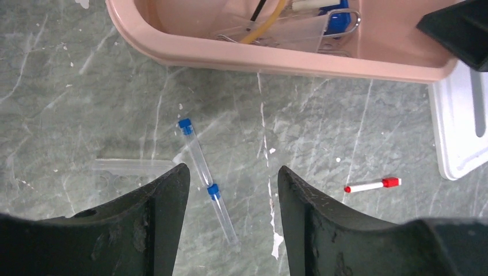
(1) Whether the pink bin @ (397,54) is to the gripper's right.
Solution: Yes.
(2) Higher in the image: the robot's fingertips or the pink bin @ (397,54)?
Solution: The pink bin @ (397,54).
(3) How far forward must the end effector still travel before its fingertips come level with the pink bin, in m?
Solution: 0.164 m.
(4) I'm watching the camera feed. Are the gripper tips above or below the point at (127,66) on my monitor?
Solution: Below.
